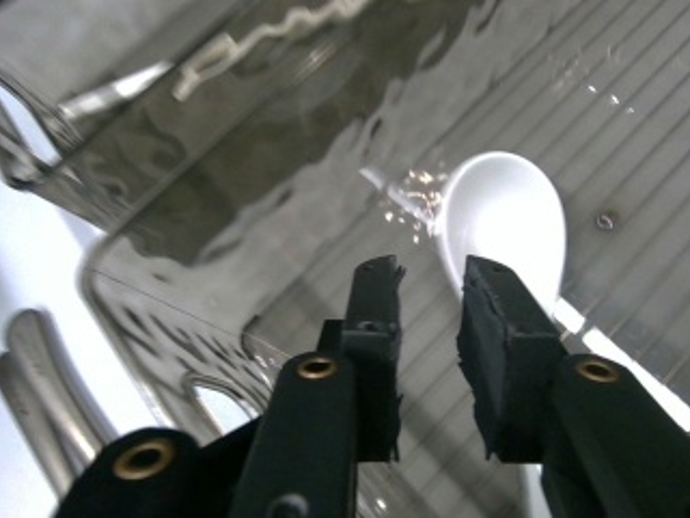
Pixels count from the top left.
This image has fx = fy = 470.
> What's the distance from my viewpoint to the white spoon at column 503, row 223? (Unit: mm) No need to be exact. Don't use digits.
One hundred fifty-four millimetres.
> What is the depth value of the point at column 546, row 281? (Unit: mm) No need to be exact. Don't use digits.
One hundred forty-eight millimetres.
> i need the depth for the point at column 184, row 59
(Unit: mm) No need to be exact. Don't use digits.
One hundred forty-five millimetres.
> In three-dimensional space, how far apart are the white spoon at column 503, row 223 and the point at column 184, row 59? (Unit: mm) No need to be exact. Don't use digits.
One hundred twelve millimetres.
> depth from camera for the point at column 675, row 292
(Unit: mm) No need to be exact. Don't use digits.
One hundred forty-four millimetres.
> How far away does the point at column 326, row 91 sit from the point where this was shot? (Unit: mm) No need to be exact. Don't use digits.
One hundred forty-one millimetres.
